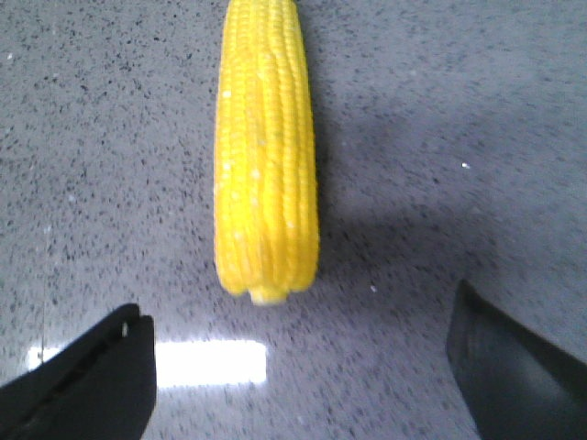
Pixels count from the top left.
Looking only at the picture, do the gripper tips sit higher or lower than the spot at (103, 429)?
Higher
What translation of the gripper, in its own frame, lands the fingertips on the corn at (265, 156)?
Left 1.5 cm, up 2.1 cm, forward 10.6 cm
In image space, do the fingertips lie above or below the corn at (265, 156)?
Below
